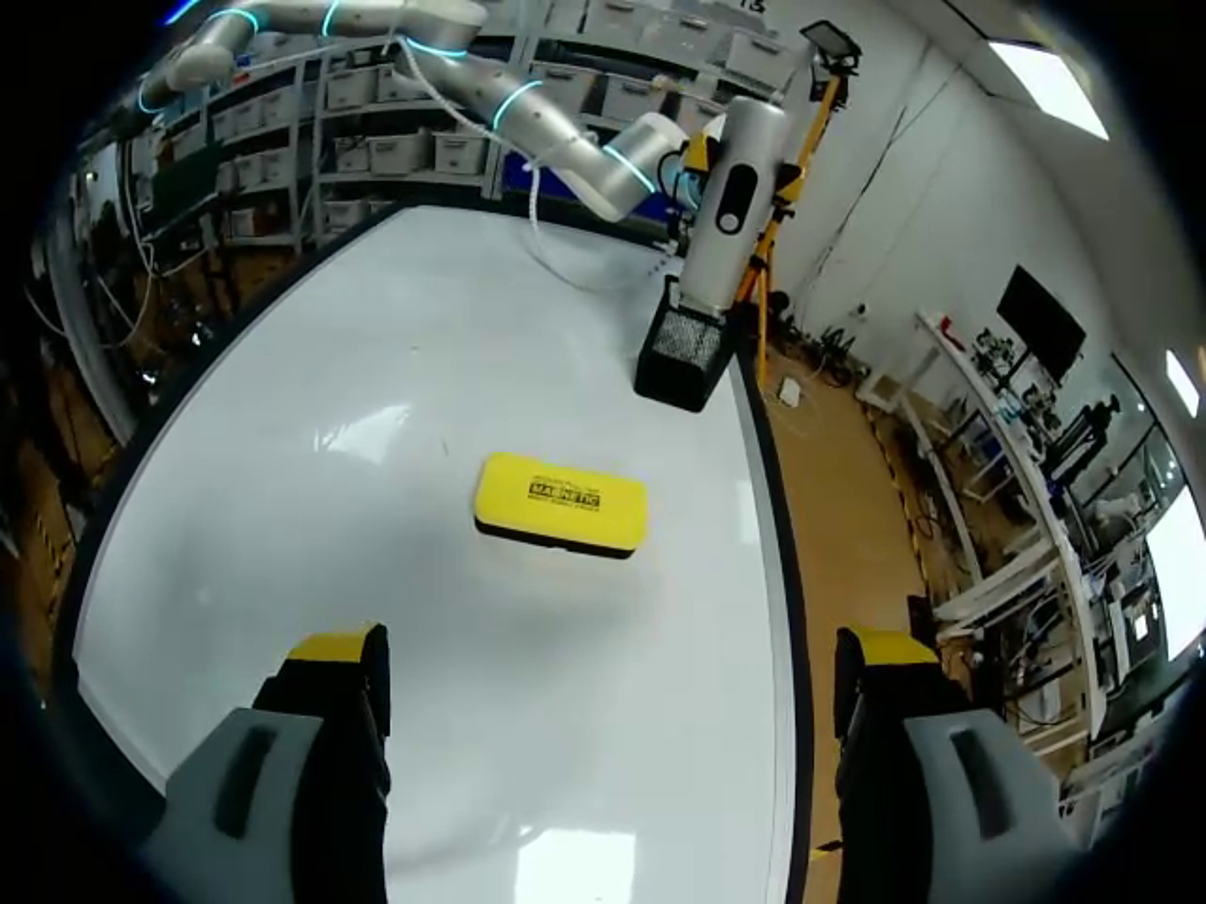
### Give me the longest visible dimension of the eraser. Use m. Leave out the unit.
0.115

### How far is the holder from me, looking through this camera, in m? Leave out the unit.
0.342

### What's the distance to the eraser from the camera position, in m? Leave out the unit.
0.254

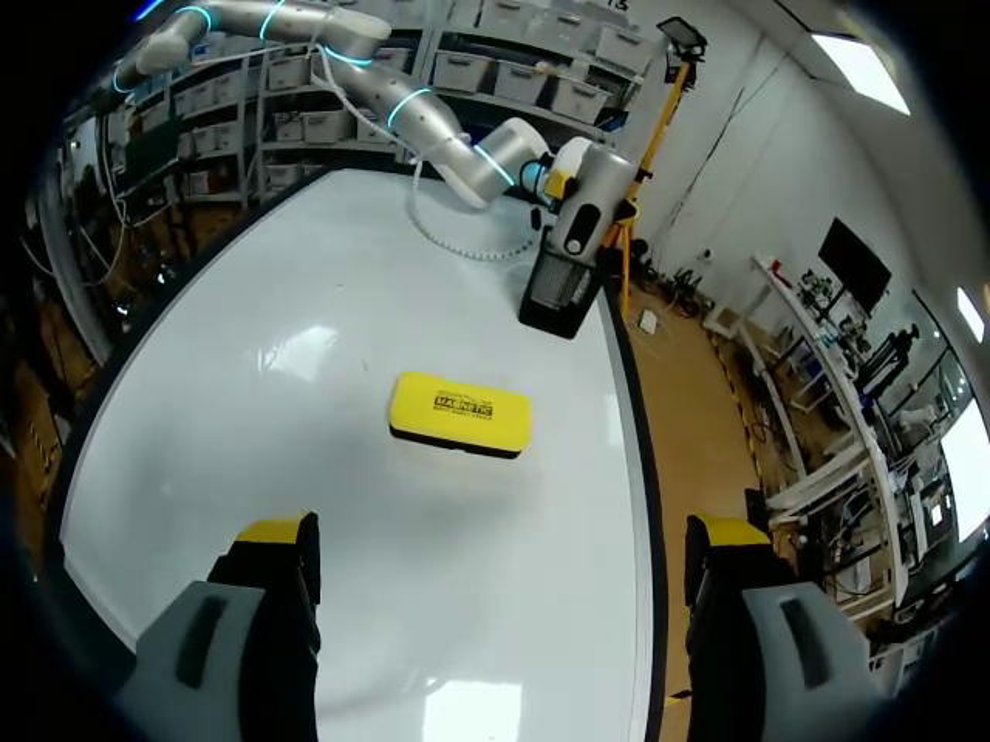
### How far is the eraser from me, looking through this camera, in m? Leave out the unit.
0.255

